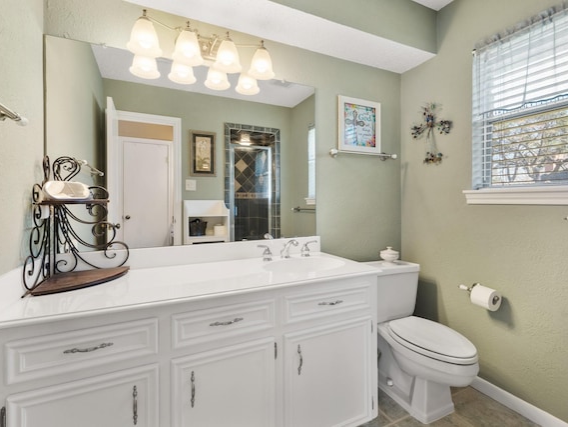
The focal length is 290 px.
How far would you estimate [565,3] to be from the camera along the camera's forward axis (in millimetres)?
1374

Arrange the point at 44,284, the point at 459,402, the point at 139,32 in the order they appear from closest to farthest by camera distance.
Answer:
the point at 44,284 < the point at 139,32 < the point at 459,402

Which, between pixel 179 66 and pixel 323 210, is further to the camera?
pixel 323 210

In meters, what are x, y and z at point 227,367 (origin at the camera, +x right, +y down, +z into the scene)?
(-0.23, 0.62, 1.14)

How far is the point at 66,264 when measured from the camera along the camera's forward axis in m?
1.33

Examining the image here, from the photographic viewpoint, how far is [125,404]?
0.99 meters

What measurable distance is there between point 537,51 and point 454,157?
2.12 ft

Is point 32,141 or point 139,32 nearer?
point 32,141

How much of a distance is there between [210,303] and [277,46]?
162 cm

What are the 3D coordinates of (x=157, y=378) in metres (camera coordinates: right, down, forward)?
(-0.46, 0.60, 1.03)

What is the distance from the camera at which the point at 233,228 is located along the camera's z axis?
1.73 meters

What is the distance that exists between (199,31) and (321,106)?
886mm

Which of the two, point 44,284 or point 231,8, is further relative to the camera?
point 231,8

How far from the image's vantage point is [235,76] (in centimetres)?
172

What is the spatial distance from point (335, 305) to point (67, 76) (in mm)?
1664

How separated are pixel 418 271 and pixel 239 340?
142 cm

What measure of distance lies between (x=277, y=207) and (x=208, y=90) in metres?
0.81

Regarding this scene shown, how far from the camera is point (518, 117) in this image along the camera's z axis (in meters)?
1.58

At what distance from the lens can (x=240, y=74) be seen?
172 centimetres

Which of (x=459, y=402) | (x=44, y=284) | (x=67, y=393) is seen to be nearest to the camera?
(x=67, y=393)

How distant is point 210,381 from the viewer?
1113 millimetres

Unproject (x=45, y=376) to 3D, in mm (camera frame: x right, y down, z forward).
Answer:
(-741, 505, 878)

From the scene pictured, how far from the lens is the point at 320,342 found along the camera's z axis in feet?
4.42
